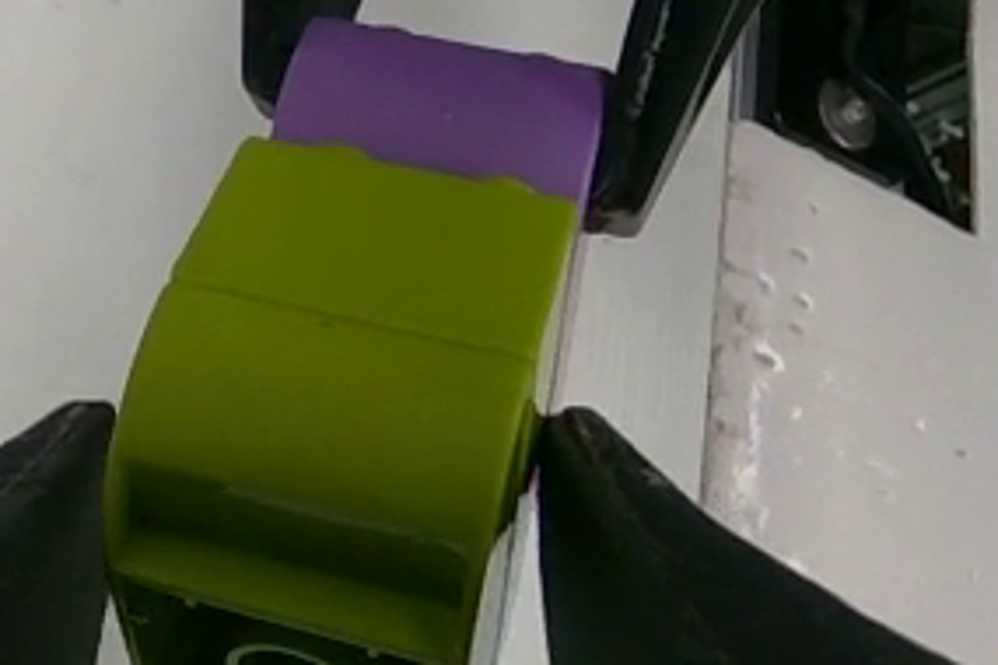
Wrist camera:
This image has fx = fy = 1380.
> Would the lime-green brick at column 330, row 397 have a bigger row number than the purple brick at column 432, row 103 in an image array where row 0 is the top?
yes
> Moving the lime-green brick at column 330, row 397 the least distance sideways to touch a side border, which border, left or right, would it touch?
left
